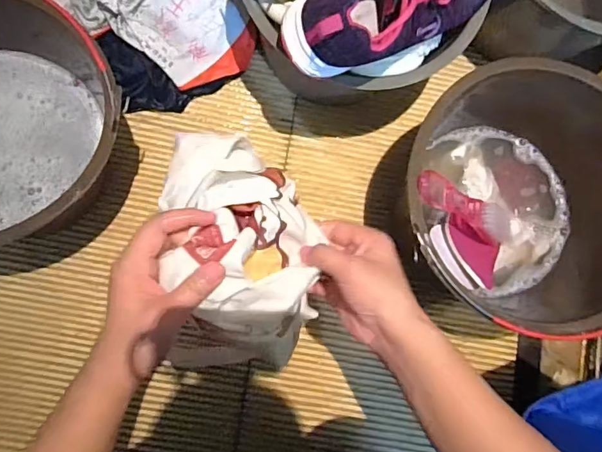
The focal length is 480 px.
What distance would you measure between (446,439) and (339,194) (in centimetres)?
35.5

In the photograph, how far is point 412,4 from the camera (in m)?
0.433

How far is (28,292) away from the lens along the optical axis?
57.0 cm

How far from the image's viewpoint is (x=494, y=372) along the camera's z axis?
2.165 ft

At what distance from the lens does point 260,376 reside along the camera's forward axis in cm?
60.7

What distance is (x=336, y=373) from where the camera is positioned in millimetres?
623

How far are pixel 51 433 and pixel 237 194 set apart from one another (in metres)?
0.222

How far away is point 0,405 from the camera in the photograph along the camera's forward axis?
57.2cm

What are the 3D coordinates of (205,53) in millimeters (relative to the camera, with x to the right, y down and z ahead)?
(-122, -220, 610)

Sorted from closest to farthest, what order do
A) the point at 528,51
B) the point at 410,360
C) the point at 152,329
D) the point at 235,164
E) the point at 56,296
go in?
the point at 152,329, the point at 410,360, the point at 235,164, the point at 56,296, the point at 528,51

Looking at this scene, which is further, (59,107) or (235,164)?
(59,107)

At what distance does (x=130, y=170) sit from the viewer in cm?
60.8

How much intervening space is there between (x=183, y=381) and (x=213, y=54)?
0.416 meters

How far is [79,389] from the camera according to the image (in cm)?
34.1

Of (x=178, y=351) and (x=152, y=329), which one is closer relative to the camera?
(x=152, y=329)

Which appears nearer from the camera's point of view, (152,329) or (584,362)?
(152,329)

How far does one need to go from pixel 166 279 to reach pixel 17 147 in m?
0.283

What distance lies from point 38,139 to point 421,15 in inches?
16.44

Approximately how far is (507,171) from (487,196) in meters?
0.053

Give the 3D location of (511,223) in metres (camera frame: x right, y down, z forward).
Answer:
(0.253, -0.004, 0.602)

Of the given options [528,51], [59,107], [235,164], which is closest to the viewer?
[235,164]

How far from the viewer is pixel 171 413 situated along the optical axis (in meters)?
0.592

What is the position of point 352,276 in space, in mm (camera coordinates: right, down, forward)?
(40, 40, 387)
